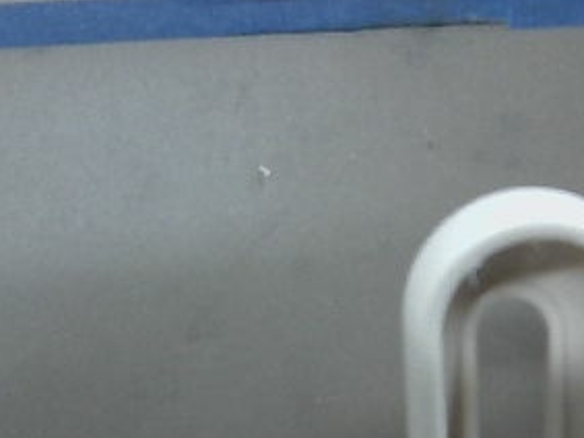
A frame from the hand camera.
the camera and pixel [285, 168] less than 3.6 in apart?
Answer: no
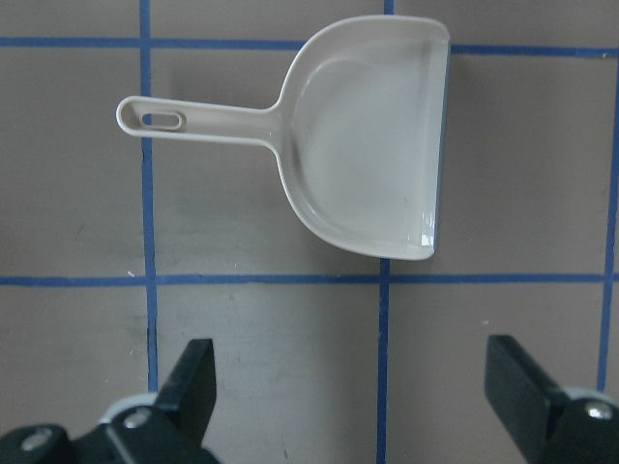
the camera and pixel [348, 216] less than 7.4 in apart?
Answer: no
